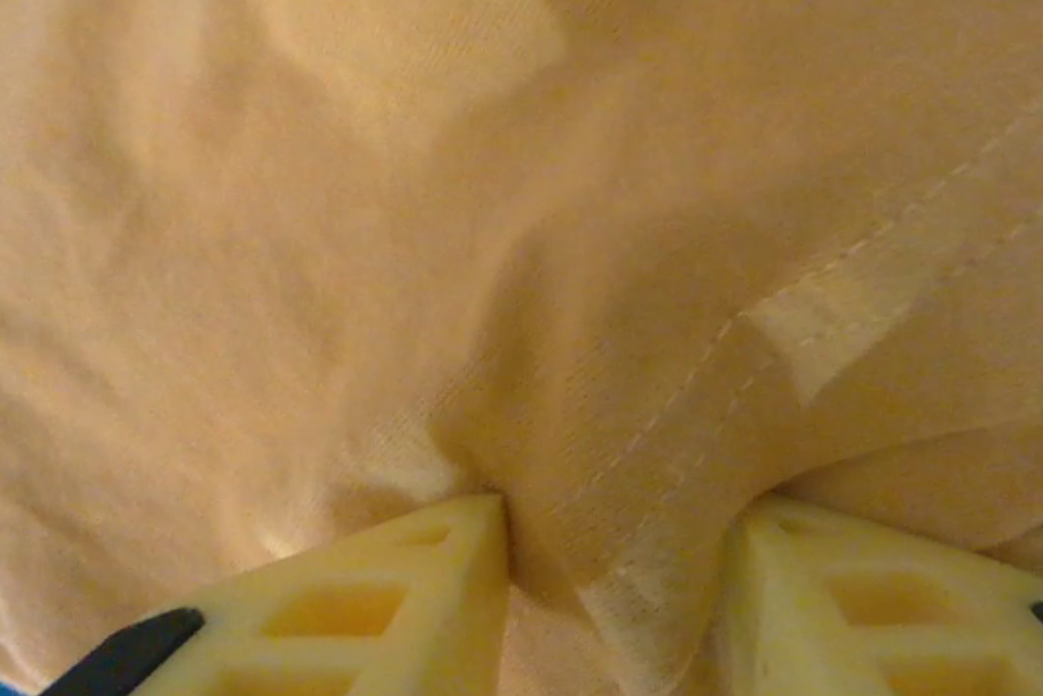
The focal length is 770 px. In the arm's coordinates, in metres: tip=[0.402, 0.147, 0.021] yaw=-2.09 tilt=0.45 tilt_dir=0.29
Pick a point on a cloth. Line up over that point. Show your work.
Cloth: pixel (633, 146)
Spot straight below the gripper: (616, 527)
Error right in the image ≈ 0.005 m
Error up in the image ≈ 0.046 m
Image right, in the arm's axes = (cos(yaw), sin(yaw)) = (cos(-2.09), sin(-2.09)) = (-0.496, -0.868)
Image up, in the arm's axes = (-sin(yaw), cos(yaw)) = (0.868, -0.496)
Move = error right × image right + error up × image up = 0.005 × (-0.496, -0.868) + 0.046 × (0.868, -0.496) = (0.037, -0.027) m
New position = tip + move = (0.402, 0.147) + (0.037, -0.027) = (0.439, 0.120) m
Length of the move = √(0.037² + (-0.027)²) = 0.046 m
Already lined up (within 0.02 m)? 0.046 ≥ 0.02, so no
